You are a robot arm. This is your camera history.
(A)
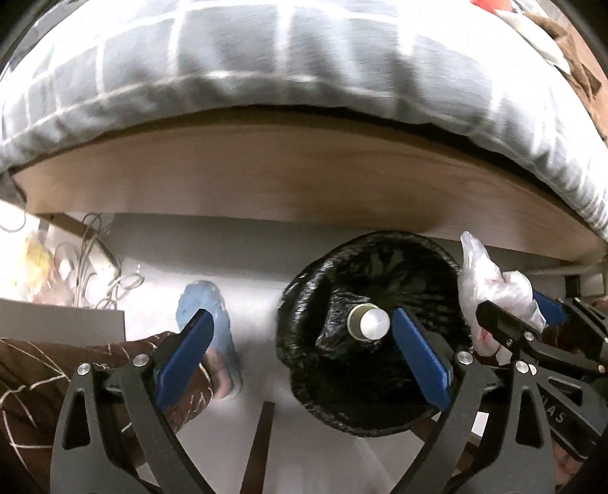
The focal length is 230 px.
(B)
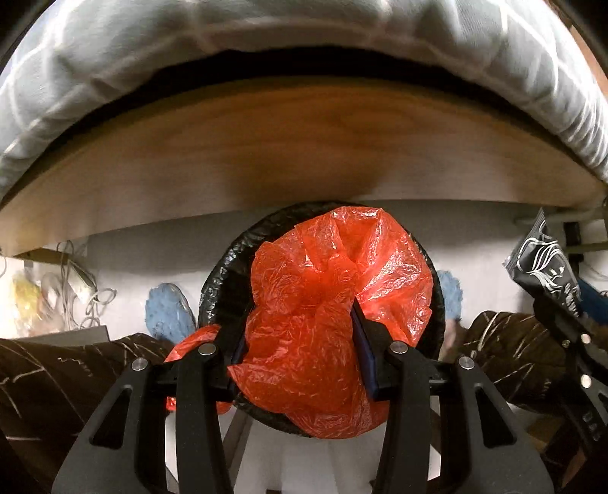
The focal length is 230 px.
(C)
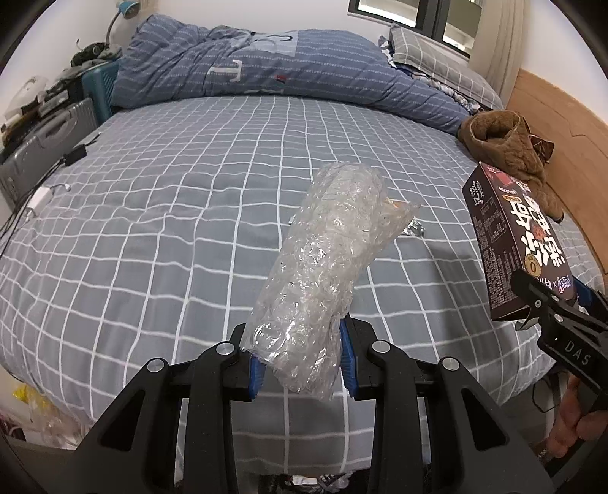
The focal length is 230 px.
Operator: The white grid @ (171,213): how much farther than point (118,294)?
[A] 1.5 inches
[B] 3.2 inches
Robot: B
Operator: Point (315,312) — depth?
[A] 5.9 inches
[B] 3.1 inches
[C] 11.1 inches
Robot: B
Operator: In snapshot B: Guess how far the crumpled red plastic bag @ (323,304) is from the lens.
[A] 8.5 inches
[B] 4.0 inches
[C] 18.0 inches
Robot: B
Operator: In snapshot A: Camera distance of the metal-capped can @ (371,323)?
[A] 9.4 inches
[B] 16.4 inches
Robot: B
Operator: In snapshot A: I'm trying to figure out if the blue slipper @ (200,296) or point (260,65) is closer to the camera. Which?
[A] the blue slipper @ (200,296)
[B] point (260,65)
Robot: B
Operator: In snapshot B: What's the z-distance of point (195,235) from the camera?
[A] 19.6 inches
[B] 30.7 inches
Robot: A
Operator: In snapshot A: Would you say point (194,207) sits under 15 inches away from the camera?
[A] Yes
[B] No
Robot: A
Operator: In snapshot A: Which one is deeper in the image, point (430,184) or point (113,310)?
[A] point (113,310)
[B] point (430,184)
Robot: A
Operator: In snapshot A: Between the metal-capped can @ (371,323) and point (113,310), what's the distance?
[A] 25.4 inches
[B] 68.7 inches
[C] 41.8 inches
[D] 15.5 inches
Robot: A
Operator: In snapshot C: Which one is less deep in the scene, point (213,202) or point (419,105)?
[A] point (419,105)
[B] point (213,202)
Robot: B
